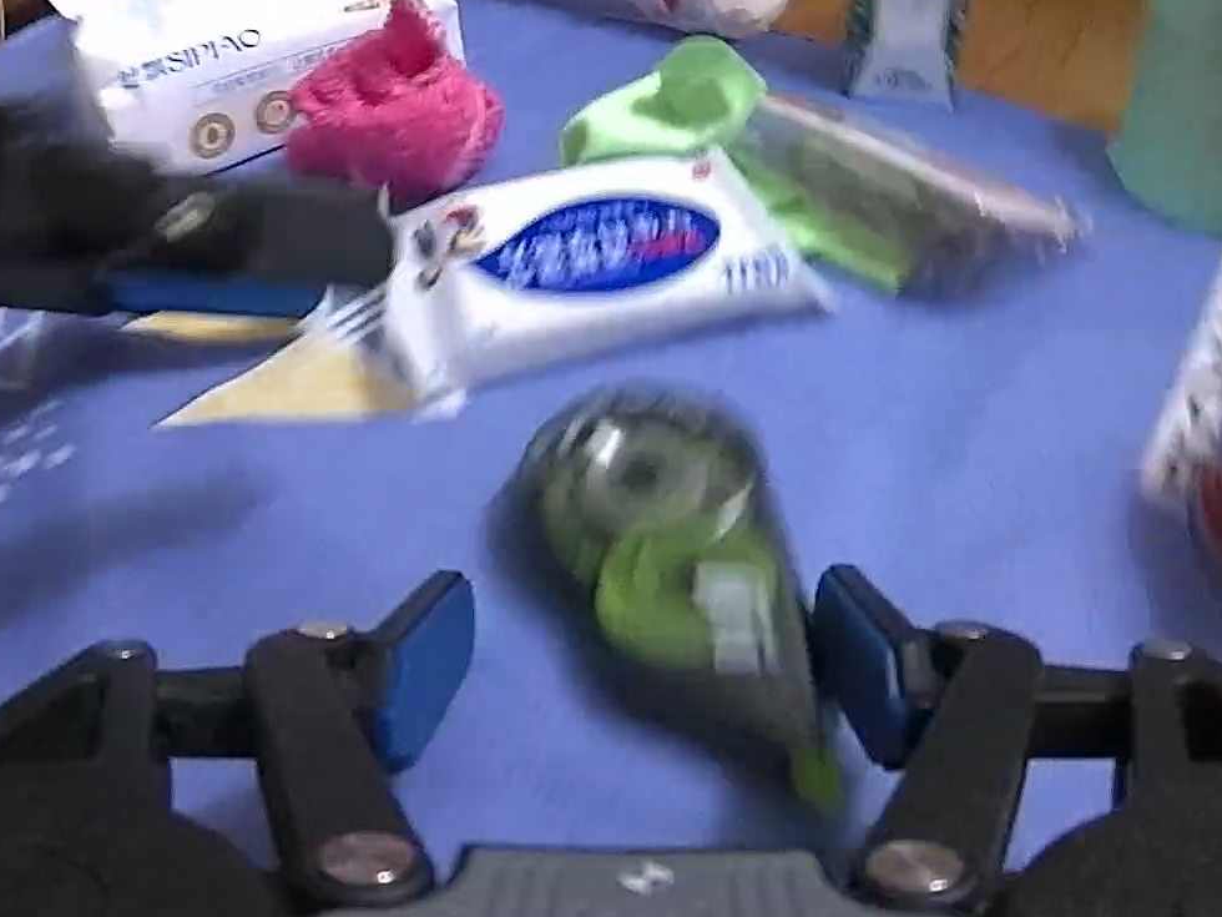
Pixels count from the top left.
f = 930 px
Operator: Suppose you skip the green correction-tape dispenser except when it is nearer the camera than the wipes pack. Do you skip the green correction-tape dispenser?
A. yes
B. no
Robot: B.
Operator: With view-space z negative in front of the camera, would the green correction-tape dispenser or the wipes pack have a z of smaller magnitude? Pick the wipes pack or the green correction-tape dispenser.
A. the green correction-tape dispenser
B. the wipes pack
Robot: A.
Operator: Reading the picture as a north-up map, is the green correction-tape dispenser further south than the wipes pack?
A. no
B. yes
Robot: B.
